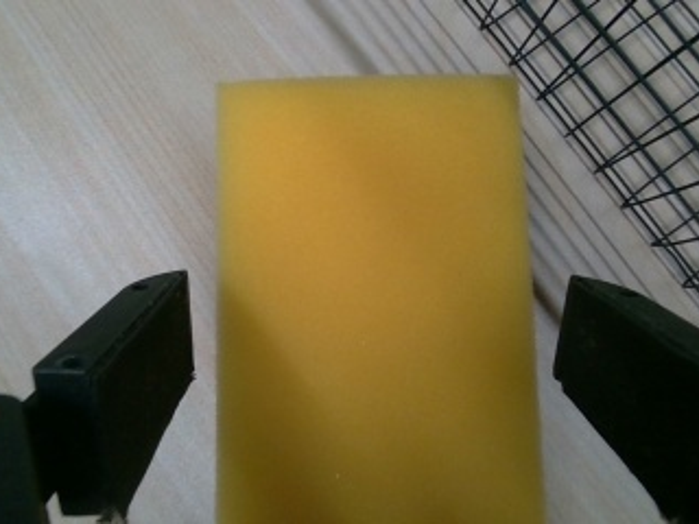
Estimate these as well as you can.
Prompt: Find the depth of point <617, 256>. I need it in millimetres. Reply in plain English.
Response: Its depth is about 137mm.

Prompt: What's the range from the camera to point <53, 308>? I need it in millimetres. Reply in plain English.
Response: I'd estimate 129mm.

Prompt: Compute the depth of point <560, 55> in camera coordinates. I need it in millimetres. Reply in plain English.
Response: 143mm or so.

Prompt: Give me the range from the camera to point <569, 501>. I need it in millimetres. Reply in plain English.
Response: Around 129mm.

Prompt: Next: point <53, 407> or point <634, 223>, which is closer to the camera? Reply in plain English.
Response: That would be point <53, 407>.

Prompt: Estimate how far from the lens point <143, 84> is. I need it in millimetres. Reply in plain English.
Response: The camera is 137mm from point <143, 84>.

